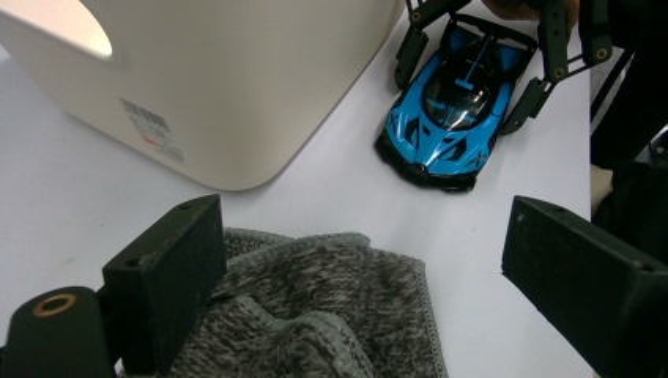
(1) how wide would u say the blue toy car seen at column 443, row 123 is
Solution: About 6.6 cm across.
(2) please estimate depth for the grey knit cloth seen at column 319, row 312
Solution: Looks like 13.0 cm.
